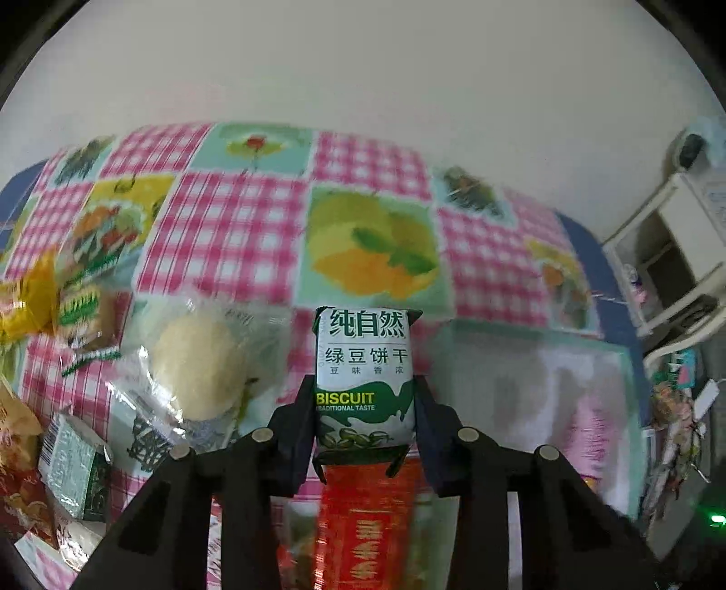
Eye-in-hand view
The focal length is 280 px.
Tell me the distance between the camera and the spot at pixel (198,460). Reply in plain English. 6.5 centimetres, roughly.
Tell me if the spot at pixel (259,473) is nearer to the camera than 10 centimetres. True or false? true
Camera-to-spot at pixel (262,100) range? Reply in plain English. 22.5 centimetres from the camera.
How far does the spot at pixel (554,257) lie from the point of view of this shot? Reply in plain English. Around 29.3 centimetres.
Quick one: depth of the spot at pixel (201,151)? Reply in plain English. It's 21.2 centimetres away.
The spot at pixel (386,330) is less than 28 centimetres from camera, true? True or false? true
For this image, is the spot at pixel (431,419) less than 4 centimetres away from the camera? True or false? false
Distance of the spot at pixel (262,100) relative to the spot at pixel (554,257)? Reply in plain English. Approximately 39.6 centimetres.
